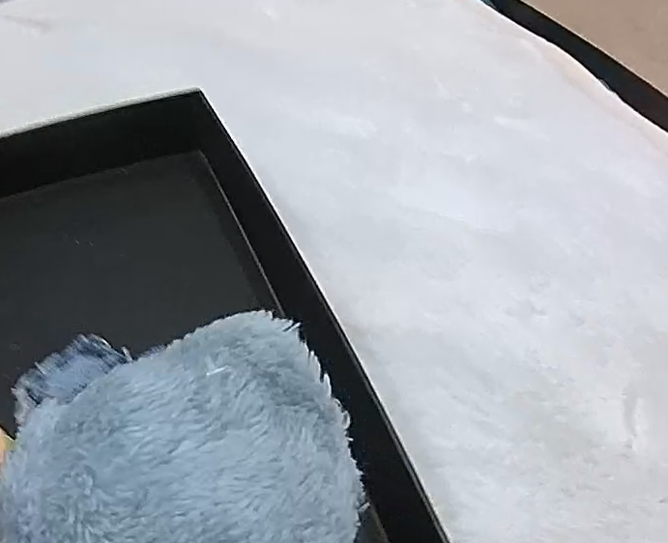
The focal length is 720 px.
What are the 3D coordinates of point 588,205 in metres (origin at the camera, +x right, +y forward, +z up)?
(0.120, 0.326, 0.034)

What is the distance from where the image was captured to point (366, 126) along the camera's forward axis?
36.7 cm

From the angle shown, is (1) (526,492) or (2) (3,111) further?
(2) (3,111)

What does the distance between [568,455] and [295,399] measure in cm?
13.5

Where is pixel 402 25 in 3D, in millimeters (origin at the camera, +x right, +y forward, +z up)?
(51, 467, 165)

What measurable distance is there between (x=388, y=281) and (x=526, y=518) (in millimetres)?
108

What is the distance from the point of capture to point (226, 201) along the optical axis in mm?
305

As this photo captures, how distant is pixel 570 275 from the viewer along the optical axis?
0.288 metres

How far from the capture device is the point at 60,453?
0.381 ft

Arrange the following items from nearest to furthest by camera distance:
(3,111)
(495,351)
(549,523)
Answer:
(549,523), (495,351), (3,111)

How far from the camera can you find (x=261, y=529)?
11.0cm

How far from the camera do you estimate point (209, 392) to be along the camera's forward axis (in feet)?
0.403

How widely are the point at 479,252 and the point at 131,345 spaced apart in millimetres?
145

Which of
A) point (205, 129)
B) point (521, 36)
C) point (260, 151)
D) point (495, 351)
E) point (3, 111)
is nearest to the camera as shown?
point (495, 351)

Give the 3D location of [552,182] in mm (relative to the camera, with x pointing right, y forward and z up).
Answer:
(106, 338, 45)

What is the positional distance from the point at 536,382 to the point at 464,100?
0.645 feet

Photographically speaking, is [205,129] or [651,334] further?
[205,129]

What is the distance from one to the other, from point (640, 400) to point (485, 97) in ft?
0.685

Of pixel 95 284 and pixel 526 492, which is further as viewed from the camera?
pixel 95 284

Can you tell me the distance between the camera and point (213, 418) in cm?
12.0

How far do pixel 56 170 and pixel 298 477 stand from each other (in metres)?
0.238

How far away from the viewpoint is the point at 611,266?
29.5 cm

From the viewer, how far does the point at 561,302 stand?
0.276 metres
